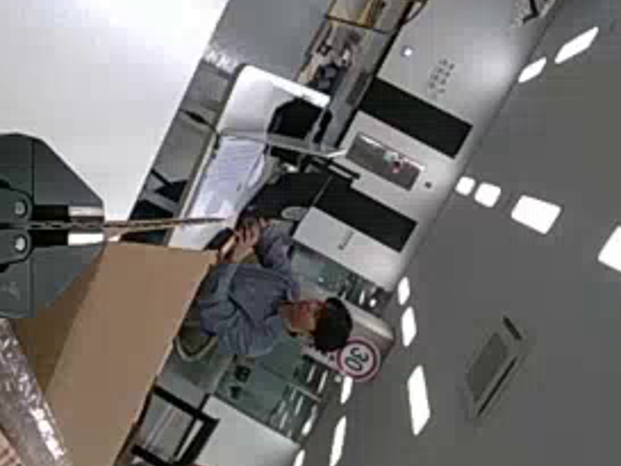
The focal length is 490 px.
- Is the point at (1, 55) or is the point at (212, 192) the farther one from the camera?
- Out of the point at (1, 55) and the point at (212, 192), the one further from the camera is the point at (212, 192).
- Give me the range from the camera to the point at (617, 373). Measure in m. No need to be exact.
- The estimated depth of the point at (617, 373) from the camera is 2.6 meters.
- What distance separates the point at (492, 417) from the point at (212, 192)? Measure in m. No need to be exact.
- In the real scene, the point at (492, 417) and the point at (212, 192) are separated by 3.1 meters, point to point.
- Give me the depth of the point at (32, 73). Measure in m. No need to be exact.
- The distance between the lens and the point at (32, 73) is 0.3 meters.
